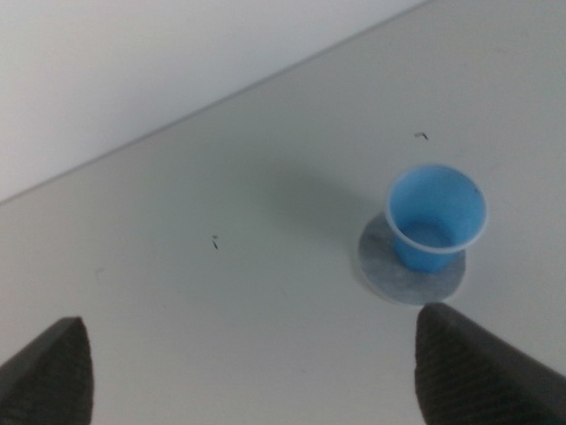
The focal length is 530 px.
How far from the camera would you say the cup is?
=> The z-distance from the camera to the cup is 45.8 cm.
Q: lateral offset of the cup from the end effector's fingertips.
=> The sideways correction needed to align the end effector with the cup is 16.4 cm right.
